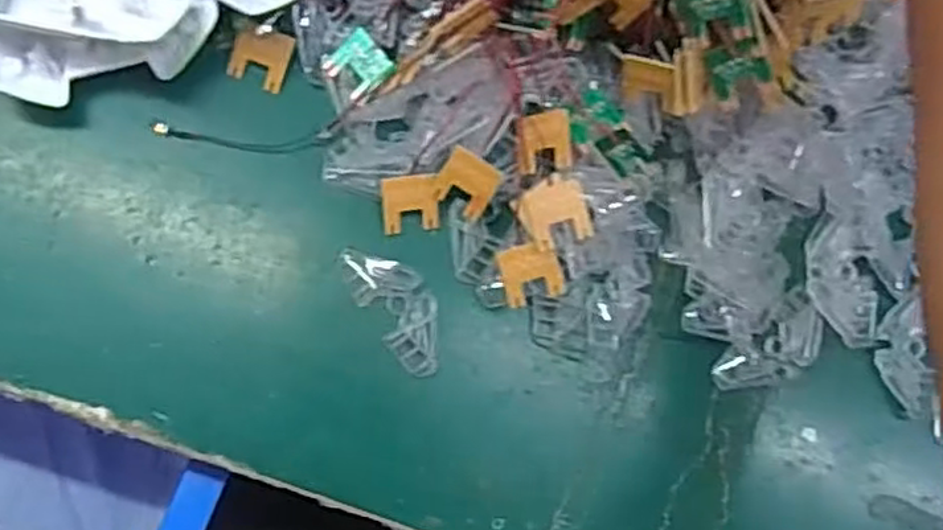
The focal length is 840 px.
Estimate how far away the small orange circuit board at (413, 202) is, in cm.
38.2
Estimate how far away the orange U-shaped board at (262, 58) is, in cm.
38.1
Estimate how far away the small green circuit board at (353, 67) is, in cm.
37.9
